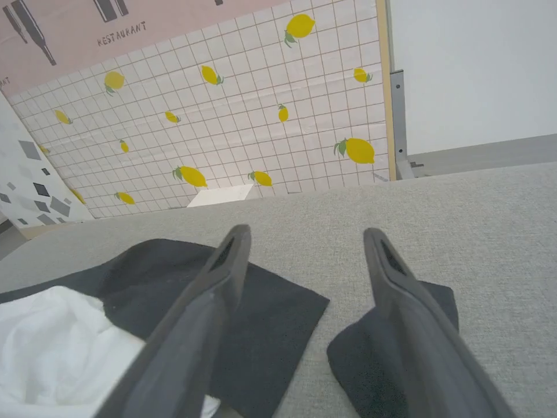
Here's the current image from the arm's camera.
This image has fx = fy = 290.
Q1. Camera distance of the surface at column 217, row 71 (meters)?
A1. 0.818 m

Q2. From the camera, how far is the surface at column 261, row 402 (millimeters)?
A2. 183 mm

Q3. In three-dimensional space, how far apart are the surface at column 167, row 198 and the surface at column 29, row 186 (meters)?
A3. 0.653 m

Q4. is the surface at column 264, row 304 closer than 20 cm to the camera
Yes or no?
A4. no

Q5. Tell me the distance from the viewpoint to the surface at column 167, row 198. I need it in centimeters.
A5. 114.6 cm

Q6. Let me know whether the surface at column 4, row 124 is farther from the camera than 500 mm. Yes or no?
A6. yes

